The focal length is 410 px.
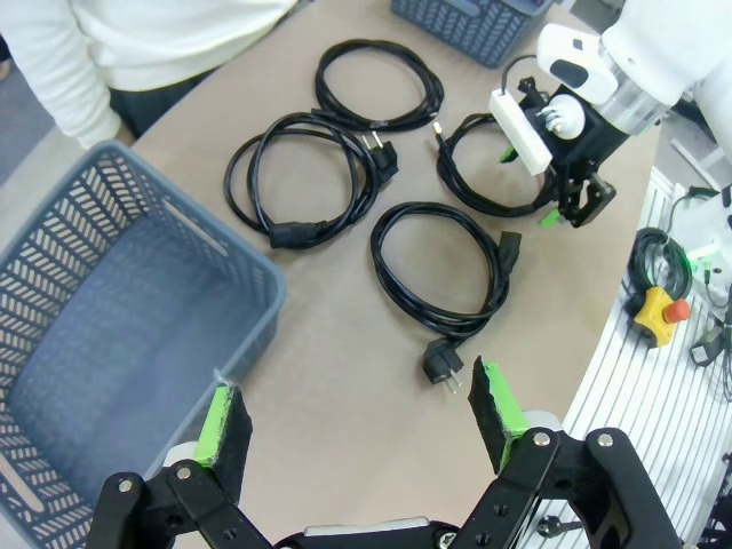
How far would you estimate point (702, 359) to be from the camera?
23.89 inches

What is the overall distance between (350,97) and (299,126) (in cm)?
8.1

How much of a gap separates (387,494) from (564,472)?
0.321 meters

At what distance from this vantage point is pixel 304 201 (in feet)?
1.454

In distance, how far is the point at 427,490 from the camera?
374 millimetres

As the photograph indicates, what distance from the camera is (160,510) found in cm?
8.3

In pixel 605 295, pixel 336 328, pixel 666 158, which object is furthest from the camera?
pixel 666 158

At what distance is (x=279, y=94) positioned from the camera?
0.483 meters

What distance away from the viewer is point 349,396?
391mm

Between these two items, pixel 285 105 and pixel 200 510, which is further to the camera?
pixel 285 105

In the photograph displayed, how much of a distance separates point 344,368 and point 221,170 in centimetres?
25.8

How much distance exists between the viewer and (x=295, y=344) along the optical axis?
39.8cm

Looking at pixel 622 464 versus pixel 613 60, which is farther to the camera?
pixel 613 60

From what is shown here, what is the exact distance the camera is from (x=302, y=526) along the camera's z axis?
34.6 centimetres

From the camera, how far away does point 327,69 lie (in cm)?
50.7

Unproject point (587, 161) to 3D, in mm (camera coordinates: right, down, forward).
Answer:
(214, -116, 354)

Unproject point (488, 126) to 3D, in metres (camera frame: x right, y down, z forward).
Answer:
(0.164, -0.209, 0.519)

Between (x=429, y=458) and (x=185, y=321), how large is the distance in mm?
277

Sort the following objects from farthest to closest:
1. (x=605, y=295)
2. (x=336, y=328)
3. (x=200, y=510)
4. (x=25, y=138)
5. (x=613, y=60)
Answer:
(x=25, y=138) > (x=605, y=295) > (x=336, y=328) > (x=613, y=60) > (x=200, y=510)

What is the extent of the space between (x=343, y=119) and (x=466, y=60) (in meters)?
0.239

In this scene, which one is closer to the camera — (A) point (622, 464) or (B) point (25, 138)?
(A) point (622, 464)

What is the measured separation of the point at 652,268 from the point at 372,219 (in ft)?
1.903

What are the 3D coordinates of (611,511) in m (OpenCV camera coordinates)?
(0.056, 0.053, 0.073)
